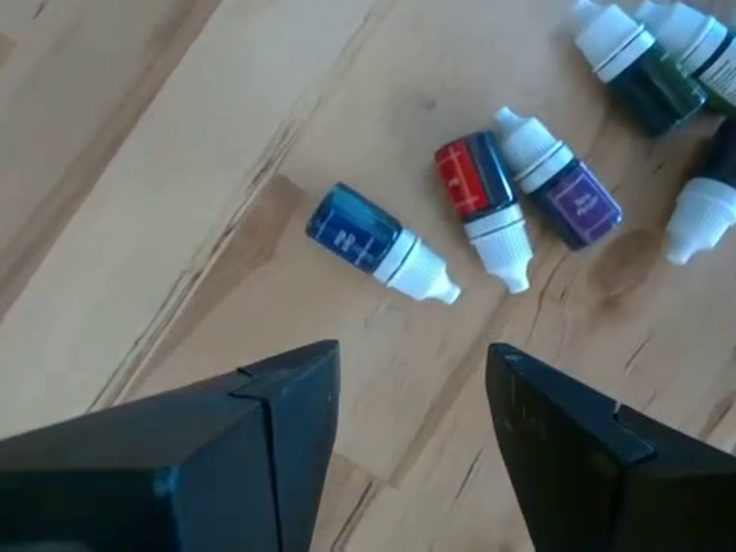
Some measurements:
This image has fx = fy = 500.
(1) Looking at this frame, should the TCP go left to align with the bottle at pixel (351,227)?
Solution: Yes.
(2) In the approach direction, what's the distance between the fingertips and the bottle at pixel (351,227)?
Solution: 4.6 centimetres.
